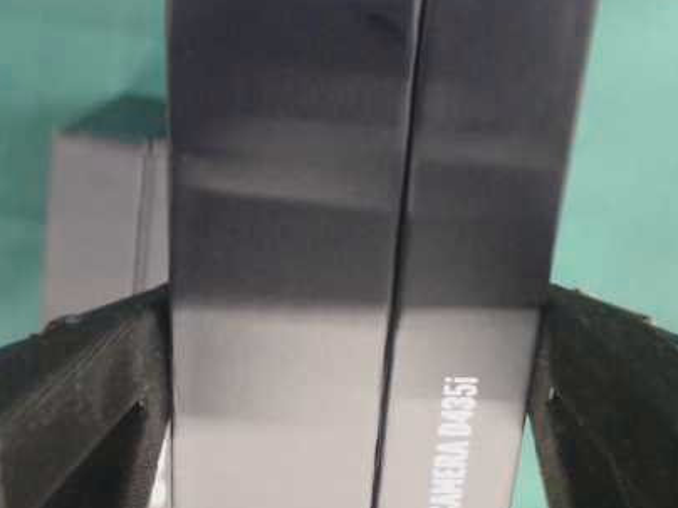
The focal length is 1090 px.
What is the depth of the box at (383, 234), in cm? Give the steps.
Real size ≈ 4.6 cm
Opposite edges: (172, 234), (554, 234)
Size in the image = 554 - 172 = 382 px
Distance from the camera = focal length × real size / size in the image = 1090 × 4.6 / 382 = 13.1 cm
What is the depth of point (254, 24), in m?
0.115
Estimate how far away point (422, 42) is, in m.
0.118
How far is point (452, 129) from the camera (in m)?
0.123
